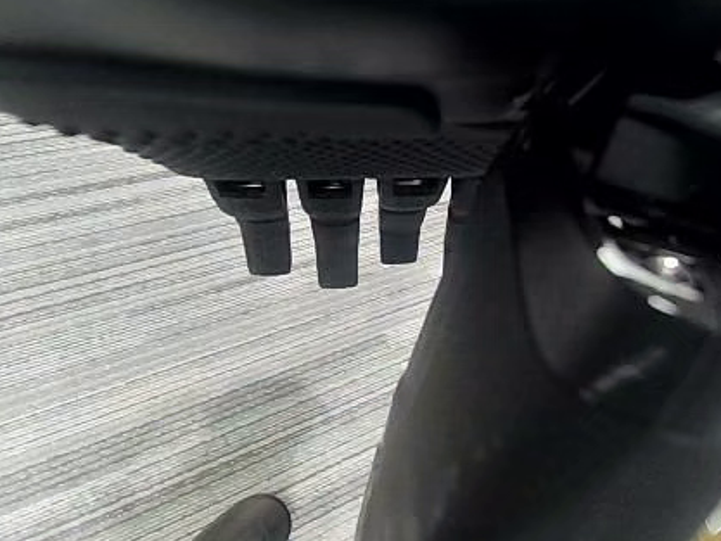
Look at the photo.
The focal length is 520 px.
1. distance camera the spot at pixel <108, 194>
I'd estimate 60.4cm.
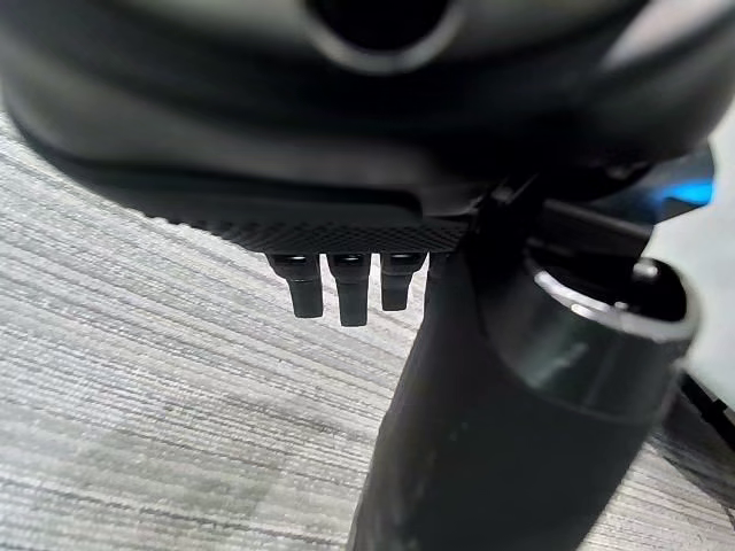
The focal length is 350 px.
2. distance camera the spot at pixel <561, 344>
I'd estimate 4.9cm.
